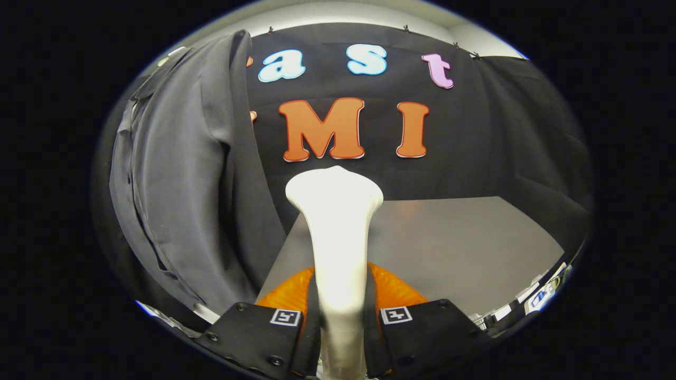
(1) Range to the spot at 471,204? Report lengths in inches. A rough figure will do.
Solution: It's 15 in away.
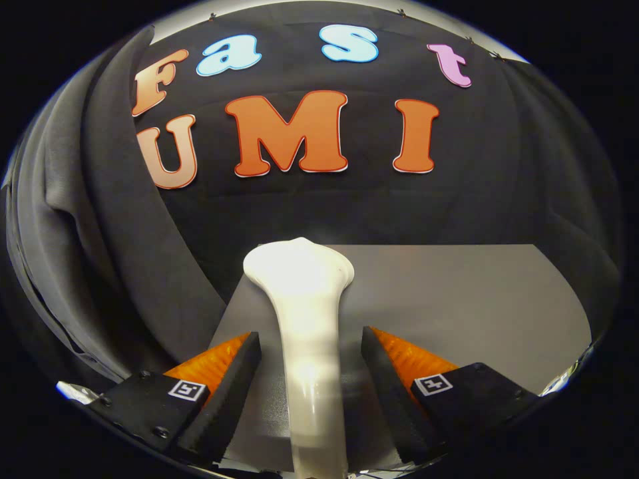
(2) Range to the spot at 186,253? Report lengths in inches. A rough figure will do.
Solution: It's 6 in away.
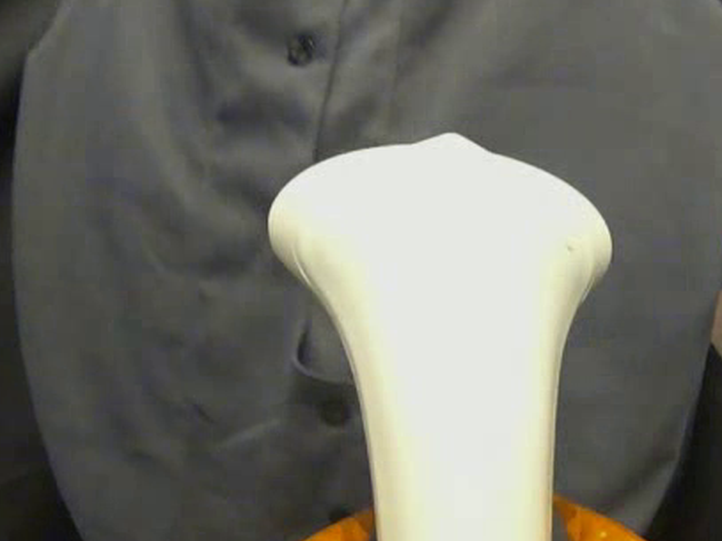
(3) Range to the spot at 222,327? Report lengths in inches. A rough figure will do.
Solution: It's 12 in away.
